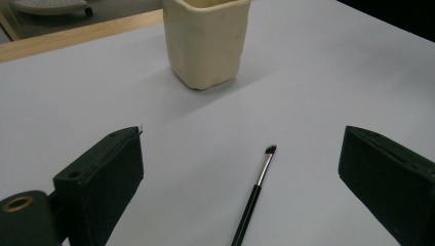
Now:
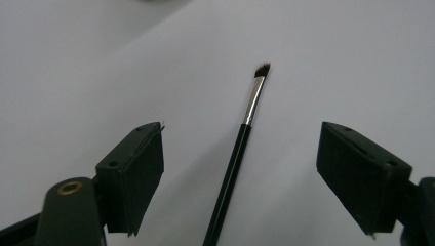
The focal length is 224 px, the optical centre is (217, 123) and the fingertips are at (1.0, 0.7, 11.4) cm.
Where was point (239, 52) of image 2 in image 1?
[255, 135]
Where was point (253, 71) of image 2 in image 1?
[264, 149]
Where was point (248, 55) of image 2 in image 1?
[261, 138]
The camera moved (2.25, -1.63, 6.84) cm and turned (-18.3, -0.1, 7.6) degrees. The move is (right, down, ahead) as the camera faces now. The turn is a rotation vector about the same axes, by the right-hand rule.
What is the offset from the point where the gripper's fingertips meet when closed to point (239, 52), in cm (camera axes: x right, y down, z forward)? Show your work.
Same point in image 1: (255, 135)
Lens distortion: small
Corrected for the turn = (255, 135) rotated by (18.3, 0.1, -7.6) degrees = (253, 57)
Parallax in x = 253 - 239 = 14 px
Pixels from centre = 253 - 217 = 36 px
Depth = (focal length * move right - pixels from centre * move ahead) / parallax = (224 * 2.25 - 36 * 6.84) / 14 = (504 - 246.24) / 14 = 257.76 / 14 = 18.4 cm
Right of the camera = (x - centre x) * depth / focal length = (239 - 217) * 18.4 / 224 = 1.8 cm
Down from the camera = (y - centre y) * depth / focal length = (52 - 123) * 18.4 / 224 = -5.8 cm
From the fingertips = (right, down, depth) - fingertips = (1.8, -5.8, 18.4) - (1.0, 0.7, 11.4) = (0.8, -6.5, 7.0) cm
If I closed now, would that point be between the fingertips? no
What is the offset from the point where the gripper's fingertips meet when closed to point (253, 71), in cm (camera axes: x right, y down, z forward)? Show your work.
Same point in image 1: (264, 149)
Lens distortion: small, but the point shifts too little to triangulate reliably
Estimated depth: about 17.0 cm
Right of the camera = (x - centre x) * depth / focal length = (253 - 217) * 17.0 / 224 = 2.7 cm
Down from the camera = (y - centre y) * depth / focal length = (71 - 123) * 17.0 / 224 = -3.9 cm
From the fingertips = (right, down, depth) - fingertips = (2.7, -3.9, 17.0) - (1.0, 0.7, 11.4) = (1.7, -4.6, 5.6) cm
If I closed now, would that point be between the fingertips? no
